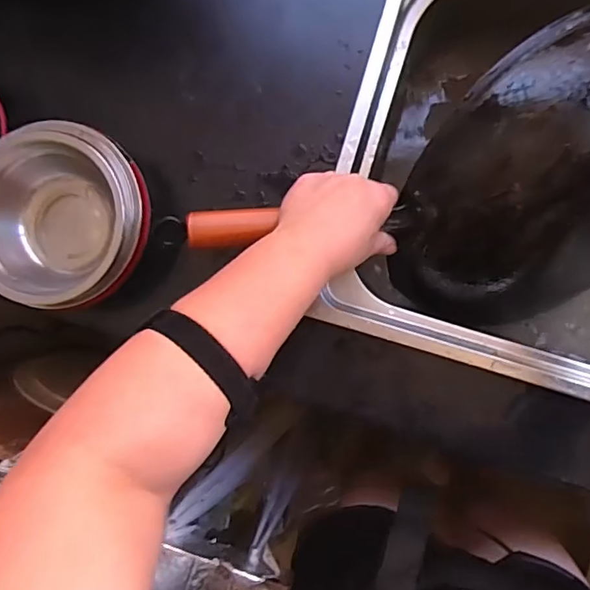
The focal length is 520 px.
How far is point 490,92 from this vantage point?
16.53 inches

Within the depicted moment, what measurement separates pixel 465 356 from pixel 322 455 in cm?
40.0

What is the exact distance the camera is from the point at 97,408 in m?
0.289

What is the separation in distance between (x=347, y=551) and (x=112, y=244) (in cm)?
36.4

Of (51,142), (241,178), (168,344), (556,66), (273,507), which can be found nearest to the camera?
(168,344)

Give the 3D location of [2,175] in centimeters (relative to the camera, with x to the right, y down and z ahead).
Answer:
(-25.8, -10.5, 46.4)

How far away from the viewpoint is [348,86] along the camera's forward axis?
51.6cm

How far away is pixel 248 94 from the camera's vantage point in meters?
0.535

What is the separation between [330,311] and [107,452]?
29.0 cm

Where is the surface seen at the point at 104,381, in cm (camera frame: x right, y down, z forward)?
(-11.2, 5.1, 30.5)

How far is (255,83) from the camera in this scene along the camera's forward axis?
53.4 cm

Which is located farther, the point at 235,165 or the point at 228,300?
the point at 235,165

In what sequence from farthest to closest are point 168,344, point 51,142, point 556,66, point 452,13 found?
point 452,13, point 51,142, point 556,66, point 168,344

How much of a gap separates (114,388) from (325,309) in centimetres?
26.1

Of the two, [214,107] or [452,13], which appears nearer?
[214,107]

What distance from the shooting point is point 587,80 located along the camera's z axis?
1.310 ft

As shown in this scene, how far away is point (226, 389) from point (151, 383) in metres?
0.049

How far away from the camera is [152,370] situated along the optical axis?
0.994 feet

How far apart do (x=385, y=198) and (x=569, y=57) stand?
17.3cm

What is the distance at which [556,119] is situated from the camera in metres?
0.407

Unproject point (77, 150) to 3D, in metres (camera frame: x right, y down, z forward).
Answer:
(-0.193, -0.127, 0.465)

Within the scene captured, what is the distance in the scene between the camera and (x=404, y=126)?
60.5 centimetres

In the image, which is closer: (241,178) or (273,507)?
(241,178)
